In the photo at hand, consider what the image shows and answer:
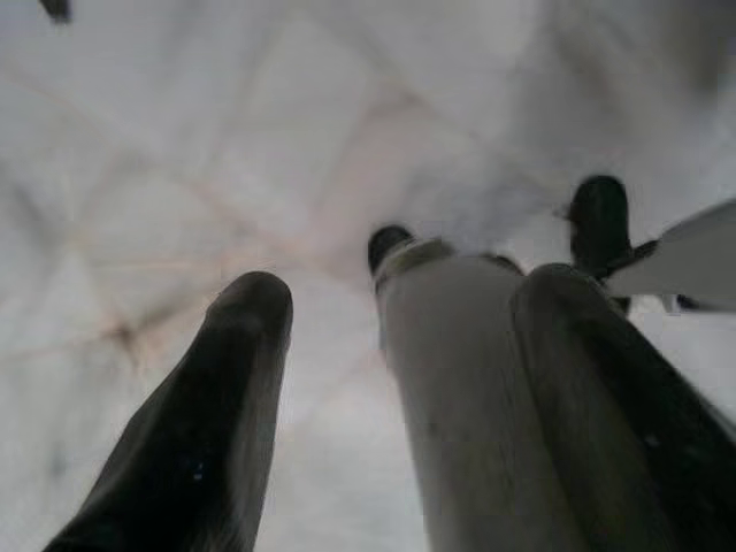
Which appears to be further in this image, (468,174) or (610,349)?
(468,174)

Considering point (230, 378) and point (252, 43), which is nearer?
point (230, 378)

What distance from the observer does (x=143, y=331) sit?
0.583 m

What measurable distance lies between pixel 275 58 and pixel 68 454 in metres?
0.579

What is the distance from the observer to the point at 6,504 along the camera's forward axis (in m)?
0.612

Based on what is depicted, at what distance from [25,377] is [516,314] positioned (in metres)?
0.698

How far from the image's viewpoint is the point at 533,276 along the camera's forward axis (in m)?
0.097

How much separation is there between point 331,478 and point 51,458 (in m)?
0.376

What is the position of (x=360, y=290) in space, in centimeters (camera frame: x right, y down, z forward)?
(-1.4, 1.8, 58.1)

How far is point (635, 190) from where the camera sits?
0.566 metres

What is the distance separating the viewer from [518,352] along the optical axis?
103 millimetres

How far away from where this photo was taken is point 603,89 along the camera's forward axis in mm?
549

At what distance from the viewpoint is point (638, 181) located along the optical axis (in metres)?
0.564

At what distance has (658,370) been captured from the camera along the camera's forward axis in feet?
0.213

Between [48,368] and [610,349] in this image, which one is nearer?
[610,349]

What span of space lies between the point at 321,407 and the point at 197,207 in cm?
29.8

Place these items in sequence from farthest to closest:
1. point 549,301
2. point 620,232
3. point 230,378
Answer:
point 620,232
point 549,301
point 230,378

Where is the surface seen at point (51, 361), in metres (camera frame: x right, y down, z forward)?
(-0.415, 0.111, 0.587)

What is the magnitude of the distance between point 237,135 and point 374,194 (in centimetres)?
18.0

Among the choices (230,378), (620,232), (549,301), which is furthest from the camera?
(620,232)

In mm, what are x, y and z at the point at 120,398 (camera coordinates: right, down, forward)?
(-329, 160, 594)

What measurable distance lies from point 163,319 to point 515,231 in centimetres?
45.6

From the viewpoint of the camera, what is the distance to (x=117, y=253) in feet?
1.866
